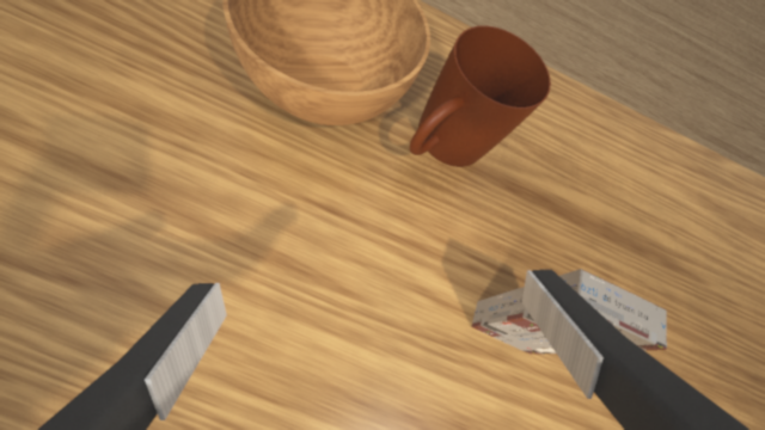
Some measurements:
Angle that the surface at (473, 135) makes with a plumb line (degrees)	3
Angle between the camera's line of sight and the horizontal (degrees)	63
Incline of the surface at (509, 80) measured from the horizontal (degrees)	88
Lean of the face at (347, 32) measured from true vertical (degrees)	39
